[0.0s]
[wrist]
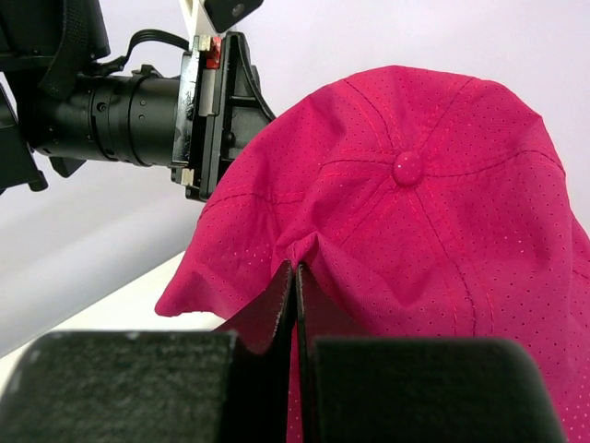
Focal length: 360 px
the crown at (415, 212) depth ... 15.8 centimetres.
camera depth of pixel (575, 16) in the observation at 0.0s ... 30.8 centimetres.
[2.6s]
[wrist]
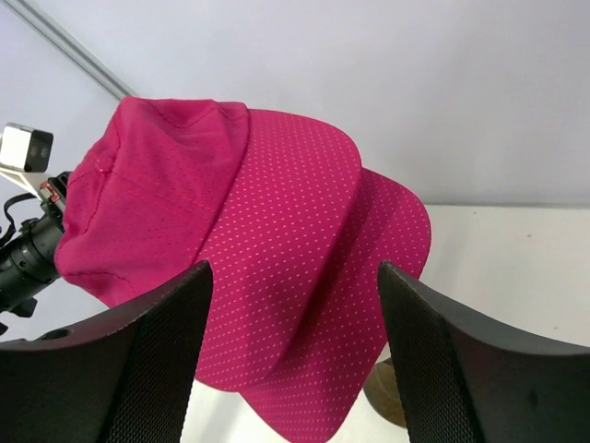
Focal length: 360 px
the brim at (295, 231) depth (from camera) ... 18.9 centimetres.
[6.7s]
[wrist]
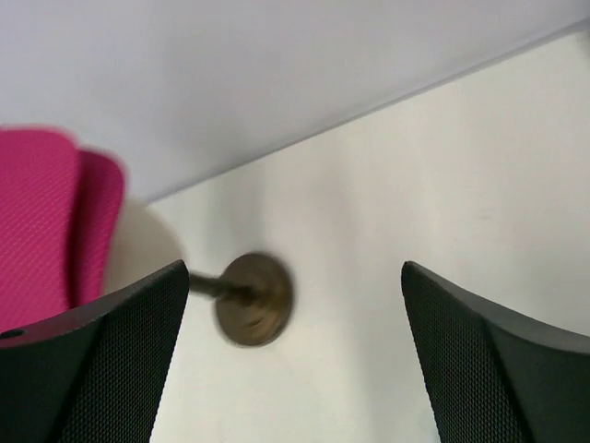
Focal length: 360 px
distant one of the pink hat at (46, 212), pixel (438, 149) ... Pixel (438, 149).
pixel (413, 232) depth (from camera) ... 50.2 centimetres.
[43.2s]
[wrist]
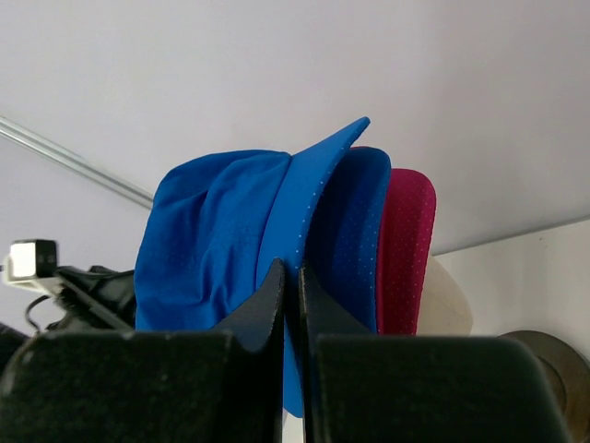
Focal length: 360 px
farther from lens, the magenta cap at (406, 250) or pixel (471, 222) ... Pixel (471, 222).
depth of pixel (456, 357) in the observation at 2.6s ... 7.5 centimetres.
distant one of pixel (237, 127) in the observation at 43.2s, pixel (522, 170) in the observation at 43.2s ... Pixel (237, 127) in the observation at 43.2s.
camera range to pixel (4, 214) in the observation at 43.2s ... 67.3 centimetres.
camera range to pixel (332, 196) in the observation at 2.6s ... 19.1 centimetres.
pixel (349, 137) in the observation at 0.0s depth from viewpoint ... 16.3 centimetres.
